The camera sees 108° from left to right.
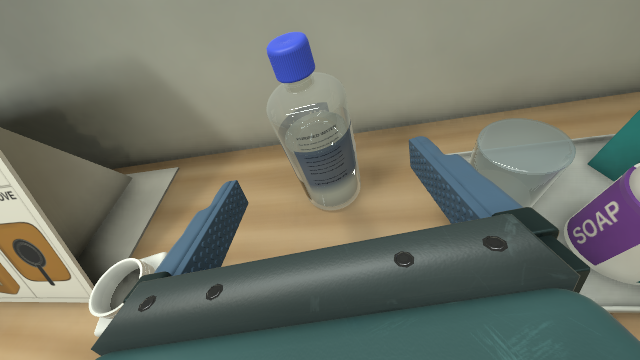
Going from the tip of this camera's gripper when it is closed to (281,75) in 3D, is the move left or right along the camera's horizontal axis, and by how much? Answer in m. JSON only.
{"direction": "left", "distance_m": 0.027}

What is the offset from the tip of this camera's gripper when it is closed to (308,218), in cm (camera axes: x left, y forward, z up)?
(1.4, 10.6, -4.7)

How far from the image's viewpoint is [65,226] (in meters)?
0.29

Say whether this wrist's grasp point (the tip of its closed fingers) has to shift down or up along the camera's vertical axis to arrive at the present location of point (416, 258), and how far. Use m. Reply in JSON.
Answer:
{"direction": "down", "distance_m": 0.023}

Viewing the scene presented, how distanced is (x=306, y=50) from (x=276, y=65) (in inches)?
0.84

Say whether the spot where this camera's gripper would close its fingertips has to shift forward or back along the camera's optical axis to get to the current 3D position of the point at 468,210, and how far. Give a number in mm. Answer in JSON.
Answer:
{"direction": "back", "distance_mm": 69}

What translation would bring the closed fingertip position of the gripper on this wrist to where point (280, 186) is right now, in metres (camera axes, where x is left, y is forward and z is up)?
(0.052, 0.145, -0.013)

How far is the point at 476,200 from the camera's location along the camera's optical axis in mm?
84

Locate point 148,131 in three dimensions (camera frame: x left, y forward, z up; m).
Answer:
(0.253, 0.346, 0.072)

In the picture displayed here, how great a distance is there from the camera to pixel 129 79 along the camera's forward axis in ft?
0.92

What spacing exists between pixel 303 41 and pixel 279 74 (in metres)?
0.03

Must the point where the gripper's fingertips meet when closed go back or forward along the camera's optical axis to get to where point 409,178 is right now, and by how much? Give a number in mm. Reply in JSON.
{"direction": "forward", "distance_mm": 107}

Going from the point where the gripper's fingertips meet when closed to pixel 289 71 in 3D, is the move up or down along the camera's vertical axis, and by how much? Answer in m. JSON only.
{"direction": "up", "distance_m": 0.065}

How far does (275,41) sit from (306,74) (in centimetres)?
2.8

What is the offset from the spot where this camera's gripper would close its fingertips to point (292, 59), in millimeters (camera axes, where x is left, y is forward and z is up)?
(19, -7, 70)

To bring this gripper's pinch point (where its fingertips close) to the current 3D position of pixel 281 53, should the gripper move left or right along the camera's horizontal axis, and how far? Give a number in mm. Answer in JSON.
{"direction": "left", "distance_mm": 25}

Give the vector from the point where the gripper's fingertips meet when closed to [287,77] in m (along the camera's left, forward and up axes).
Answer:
(0.023, 0.002, 0.063)

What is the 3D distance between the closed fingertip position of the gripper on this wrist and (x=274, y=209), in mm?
142

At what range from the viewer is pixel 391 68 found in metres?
0.26

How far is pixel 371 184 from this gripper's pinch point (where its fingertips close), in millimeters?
128
